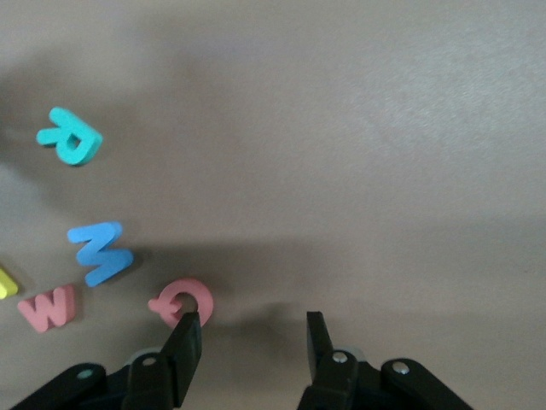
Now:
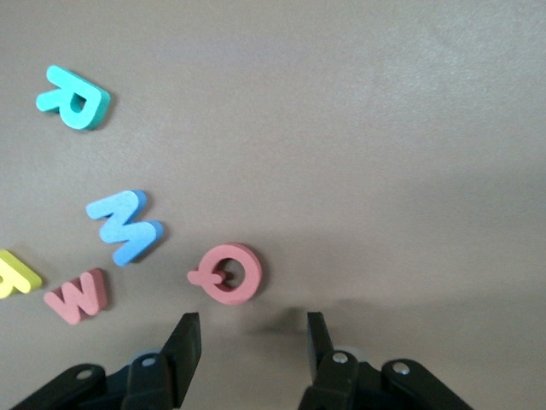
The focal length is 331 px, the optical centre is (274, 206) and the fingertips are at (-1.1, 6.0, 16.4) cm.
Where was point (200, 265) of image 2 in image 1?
[160, 295]
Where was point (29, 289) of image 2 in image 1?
[5, 296]
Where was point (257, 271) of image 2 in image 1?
[209, 301]
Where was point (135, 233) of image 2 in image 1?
[107, 260]
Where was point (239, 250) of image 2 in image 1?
[194, 286]
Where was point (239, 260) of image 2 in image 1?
[193, 295]
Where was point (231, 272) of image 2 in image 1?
[187, 303]
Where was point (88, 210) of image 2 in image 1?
[69, 234]
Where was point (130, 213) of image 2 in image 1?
[106, 242]
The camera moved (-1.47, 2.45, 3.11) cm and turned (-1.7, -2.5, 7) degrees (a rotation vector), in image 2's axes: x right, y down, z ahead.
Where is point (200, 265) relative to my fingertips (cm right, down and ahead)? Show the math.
In image 1: (160, 295)
Lens distortion: small
Without the rotation = (160, 295) rotated by (1.7, 2.5, -7) degrees = (188, 296)
Disparity in y = 296 - 265 = 31 px
Pixels from centre = 296 - 206 = 90 px
Depth = (focal length × move down - pixels from centre × move ahead) / disparity = (331 × 2.45 - 90 × 3.11) / 31 = (810.95 - 279.9) / 31 = 531.05 / 31 = 17.1 cm
Right of the camera = (x - centre x) × depth / focal length = (200 - 274) × 17.1 / 331 = -3.8 cm
Down from the camera = (y - centre y) × depth / focal length = (265 - 206) × 17.1 / 331 = 3.0 cm
Offset = (right, down, depth) - fingertips = (-3.8, 3.0, 17.1) - (-1.1, 6.0, 16.4) = (-2.7, -3.0, 0.7) cm
If I closed now, would that point be between the fingertips? no
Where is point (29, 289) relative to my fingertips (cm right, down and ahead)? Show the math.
In image 1: (5, 296)
Lens distortion: small
Without the rotation = (5, 296) rotated by (1.7, 2.5, -7) degrees = (42, 313)
Disparity in y = 313 - 289 = 24 px
Pixels from centre = 313 - 206 = 107 px
Depth = (focal length × move down - pixels from centre × move ahead) / disparity = (331 × 2.45 - 107 × 3.11) / 24 = (810.95 - 332.77) / 24 = 478.18 / 24 = 19.9 cm
Right of the camera ≈ -14.9 cm
Down from the camera ≈ 5.1 cm
Offset = (right, down, depth) - fingertips = (-14.9, 5.1, 19.9) - (-1.1, 6.0, 16.4) = (-13.8, -0.9, 3.5) cm
If I closed now, would that point be between the fingertips? no
